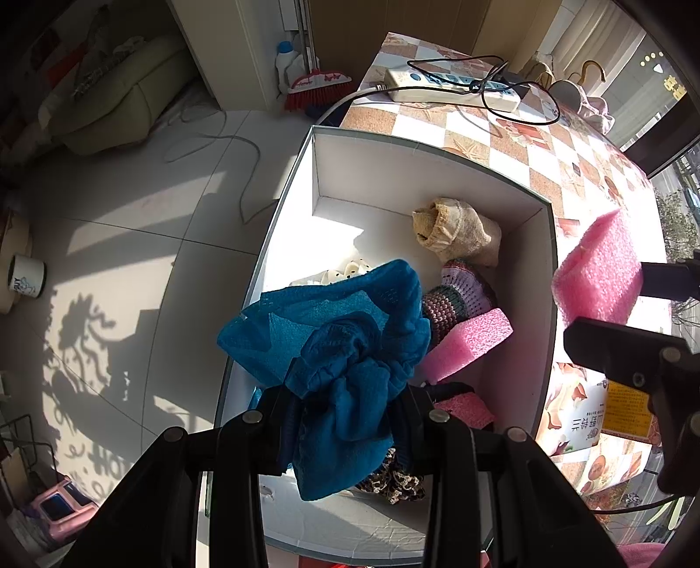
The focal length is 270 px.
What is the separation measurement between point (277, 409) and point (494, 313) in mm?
155

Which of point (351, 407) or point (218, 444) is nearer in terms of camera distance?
point (218, 444)

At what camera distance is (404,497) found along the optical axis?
0.168m

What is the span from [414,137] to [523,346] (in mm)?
265

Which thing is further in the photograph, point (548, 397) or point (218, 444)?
point (548, 397)

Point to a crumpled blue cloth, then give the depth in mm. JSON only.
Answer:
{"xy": [341, 345], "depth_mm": 95}

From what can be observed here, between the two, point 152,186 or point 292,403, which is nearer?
point 292,403

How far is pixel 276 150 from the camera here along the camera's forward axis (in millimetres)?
905

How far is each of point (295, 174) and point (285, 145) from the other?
3.033 ft

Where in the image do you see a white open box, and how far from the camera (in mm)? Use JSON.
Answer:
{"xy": [420, 157], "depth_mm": 178}

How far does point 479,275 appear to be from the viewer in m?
0.203

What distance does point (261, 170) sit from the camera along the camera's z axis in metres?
0.891

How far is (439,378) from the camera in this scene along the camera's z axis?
0.184m

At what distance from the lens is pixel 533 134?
292 mm

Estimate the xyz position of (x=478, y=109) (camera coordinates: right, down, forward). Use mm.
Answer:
(208, -290, 298)

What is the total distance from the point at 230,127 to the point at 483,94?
1.071m

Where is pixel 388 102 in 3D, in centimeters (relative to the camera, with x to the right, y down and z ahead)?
(6.2, -26.5, 29.1)

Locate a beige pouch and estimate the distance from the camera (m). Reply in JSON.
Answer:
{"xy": [455, 232], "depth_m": 0.199}

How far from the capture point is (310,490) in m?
0.074

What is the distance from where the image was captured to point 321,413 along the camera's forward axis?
0.270 feet
